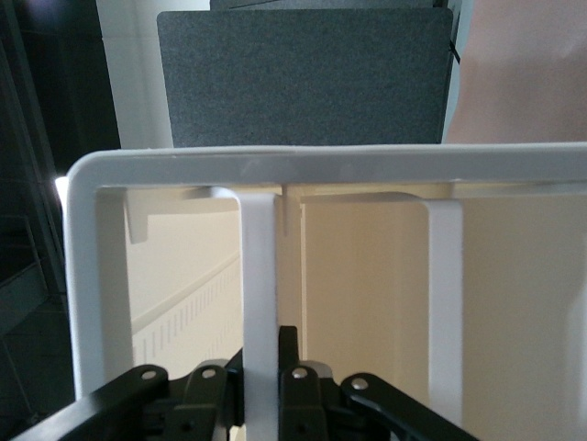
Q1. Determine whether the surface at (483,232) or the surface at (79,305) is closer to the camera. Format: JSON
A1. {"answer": "surface at (79,305)"}

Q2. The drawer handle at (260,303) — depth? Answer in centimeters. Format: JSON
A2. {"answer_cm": 12.1}

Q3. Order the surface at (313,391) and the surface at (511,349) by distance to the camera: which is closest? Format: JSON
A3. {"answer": "surface at (313,391)"}

